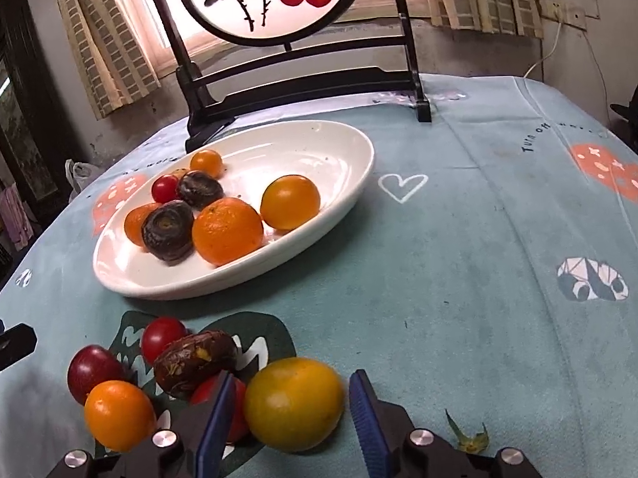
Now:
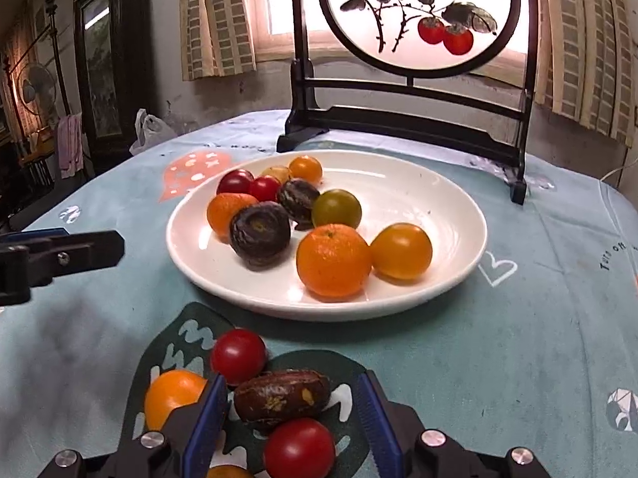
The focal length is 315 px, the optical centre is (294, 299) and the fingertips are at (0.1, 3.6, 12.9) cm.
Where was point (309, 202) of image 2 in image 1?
[207, 190]
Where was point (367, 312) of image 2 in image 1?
[262, 265]
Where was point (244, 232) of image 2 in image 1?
[153, 233]
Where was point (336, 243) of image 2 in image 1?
[217, 215]
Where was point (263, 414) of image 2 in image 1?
[171, 381]
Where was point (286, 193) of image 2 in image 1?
[184, 186]
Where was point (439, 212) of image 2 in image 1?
[334, 155]
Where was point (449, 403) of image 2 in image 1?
[368, 325]
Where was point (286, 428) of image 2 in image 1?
[198, 388]
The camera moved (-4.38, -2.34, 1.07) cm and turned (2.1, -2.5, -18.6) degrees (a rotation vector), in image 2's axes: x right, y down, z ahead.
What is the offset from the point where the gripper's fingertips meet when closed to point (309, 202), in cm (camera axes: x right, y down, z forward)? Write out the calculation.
Same point in image 1: (207, 190)
Lens distortion: too large to triangulate
Estimated depth ≈ 24.5 cm
Right of the camera ≈ 1.2 cm
Down from the camera ≈ -7.8 cm
Offset = (right, down, depth) − fingertips = (1.2, -7.8, 24.5) − (0.1, 3.6, 12.9) = (1.1, -11.4, 11.6) cm
Between the fingers? no
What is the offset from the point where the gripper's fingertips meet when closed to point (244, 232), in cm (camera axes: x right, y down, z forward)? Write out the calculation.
Same point in image 1: (153, 233)
Lens distortion: too large to triangulate
Estimated depth ≈ 21.0 cm
Right of the camera = (x − centre x) × depth ÷ focal length = (244 − 294) × 21.0 ÷ 315 = -3.3 cm
Down from the camera = (y − centre y) × depth ÷ focal length = (232 − 299) × 21.0 ÷ 315 = -4.5 cm
Offset = (right, down, depth) − fingertips = (-3.3, -4.5, 21.0) − (0.1, 3.6, 12.9) = (-3.4, -8.1, 8.1) cm
Between the fingers? no
